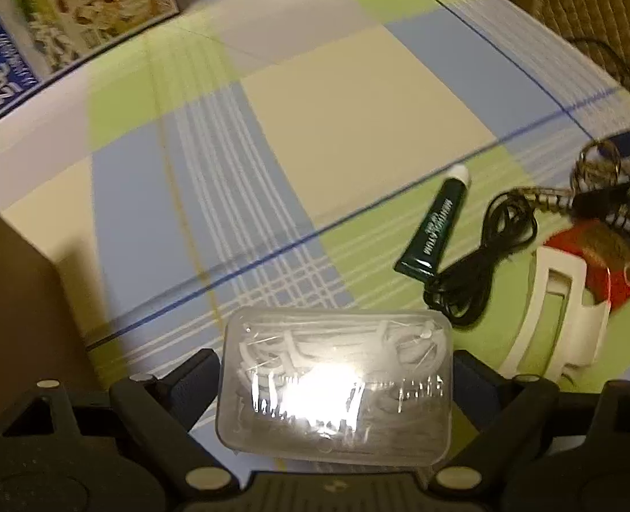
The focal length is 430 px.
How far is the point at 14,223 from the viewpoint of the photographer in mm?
309

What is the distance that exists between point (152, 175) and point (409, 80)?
0.709ft

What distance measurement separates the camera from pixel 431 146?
28.4 cm

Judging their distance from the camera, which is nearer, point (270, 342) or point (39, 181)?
point (270, 342)

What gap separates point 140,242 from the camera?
278 millimetres

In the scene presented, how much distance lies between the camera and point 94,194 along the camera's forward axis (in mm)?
307

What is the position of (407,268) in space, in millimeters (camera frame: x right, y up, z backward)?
(52, -7, -239)

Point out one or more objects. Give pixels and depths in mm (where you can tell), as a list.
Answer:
- green lip-gel tube (434, 226): 244 mm
- coiled black cable (480, 255)
- red packet (612, 261): 194 mm

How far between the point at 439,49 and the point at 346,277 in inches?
9.18

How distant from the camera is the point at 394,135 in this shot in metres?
0.293

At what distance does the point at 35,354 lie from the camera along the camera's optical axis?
176 millimetres

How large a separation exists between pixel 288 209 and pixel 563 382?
0.643 feet

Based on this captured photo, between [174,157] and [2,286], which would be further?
[174,157]

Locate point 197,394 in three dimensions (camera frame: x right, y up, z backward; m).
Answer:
(-0.036, -0.042, -0.122)

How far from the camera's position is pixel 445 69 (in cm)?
32.2

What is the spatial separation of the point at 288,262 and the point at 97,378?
142 millimetres

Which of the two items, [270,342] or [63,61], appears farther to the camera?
[63,61]

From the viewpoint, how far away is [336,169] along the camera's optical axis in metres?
0.285
